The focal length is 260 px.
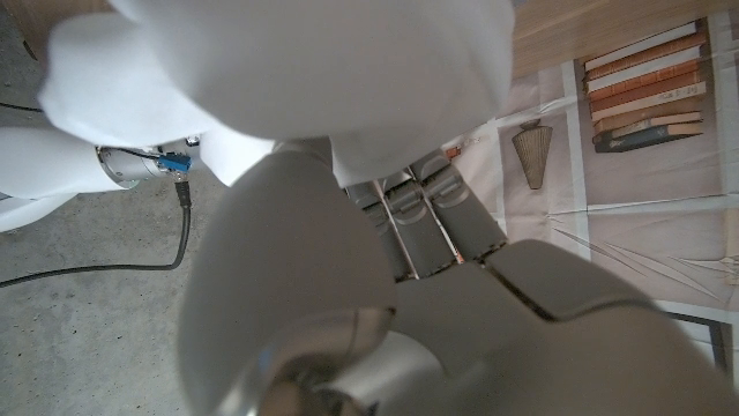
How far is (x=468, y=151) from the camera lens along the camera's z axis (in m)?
0.677

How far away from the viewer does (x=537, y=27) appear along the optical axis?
38.7 centimetres

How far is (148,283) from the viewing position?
0.736 metres

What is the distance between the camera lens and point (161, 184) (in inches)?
30.47

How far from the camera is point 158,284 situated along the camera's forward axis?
0.750 meters

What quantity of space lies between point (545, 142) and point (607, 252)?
227mm

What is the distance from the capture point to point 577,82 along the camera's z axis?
1.623ft

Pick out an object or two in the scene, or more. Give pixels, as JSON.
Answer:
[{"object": "cloth", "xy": [288, 71]}]

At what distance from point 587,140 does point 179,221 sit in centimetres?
105.3

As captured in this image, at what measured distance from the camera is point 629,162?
0.452 m

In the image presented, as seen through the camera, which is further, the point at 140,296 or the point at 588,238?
the point at 140,296

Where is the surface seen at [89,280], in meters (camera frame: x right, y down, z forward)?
(-0.706, 0.154, 0.662)

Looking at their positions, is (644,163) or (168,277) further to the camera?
(168,277)

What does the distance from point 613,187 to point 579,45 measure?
24.1 cm

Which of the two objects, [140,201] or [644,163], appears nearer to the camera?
[644,163]

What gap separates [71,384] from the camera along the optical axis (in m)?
0.628

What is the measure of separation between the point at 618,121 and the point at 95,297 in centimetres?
121.8

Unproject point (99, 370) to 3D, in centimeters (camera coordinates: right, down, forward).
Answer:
(-67.8, 36.7, 66.0)
